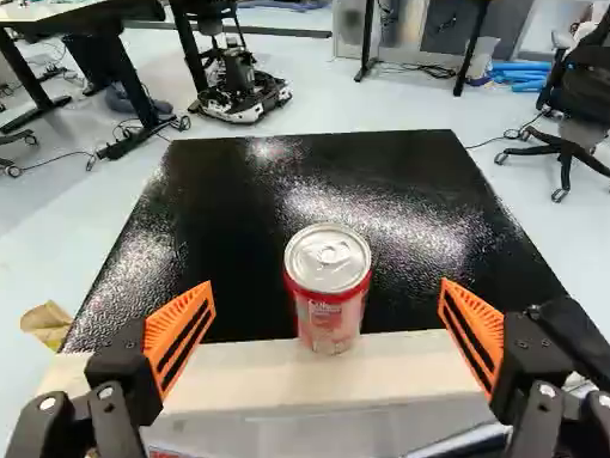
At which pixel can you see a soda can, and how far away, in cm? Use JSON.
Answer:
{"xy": [329, 310], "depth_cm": 18.2}

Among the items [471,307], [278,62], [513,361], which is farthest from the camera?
[278,62]

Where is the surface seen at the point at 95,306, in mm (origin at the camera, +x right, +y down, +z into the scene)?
(-196, 73, 281)

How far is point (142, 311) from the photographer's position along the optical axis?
278mm

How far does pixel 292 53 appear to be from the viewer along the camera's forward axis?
3.23m

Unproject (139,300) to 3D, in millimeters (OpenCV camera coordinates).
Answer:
(-158, 69, 285)

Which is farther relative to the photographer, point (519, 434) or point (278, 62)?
point (278, 62)

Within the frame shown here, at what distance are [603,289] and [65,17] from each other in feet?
8.38

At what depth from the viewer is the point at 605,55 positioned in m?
1.12

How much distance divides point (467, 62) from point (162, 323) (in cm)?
285.9

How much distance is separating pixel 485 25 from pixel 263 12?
340.3 centimetres

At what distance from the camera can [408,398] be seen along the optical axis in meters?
0.21

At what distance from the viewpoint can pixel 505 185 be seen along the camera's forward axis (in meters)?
1.55

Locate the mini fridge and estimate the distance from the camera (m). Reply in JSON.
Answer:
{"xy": [229, 208], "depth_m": 0.366}

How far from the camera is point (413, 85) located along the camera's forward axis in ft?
8.22

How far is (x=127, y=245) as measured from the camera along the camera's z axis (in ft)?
1.08

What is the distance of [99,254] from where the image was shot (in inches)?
54.97

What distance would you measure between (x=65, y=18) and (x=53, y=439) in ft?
5.84

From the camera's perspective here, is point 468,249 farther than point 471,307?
Yes
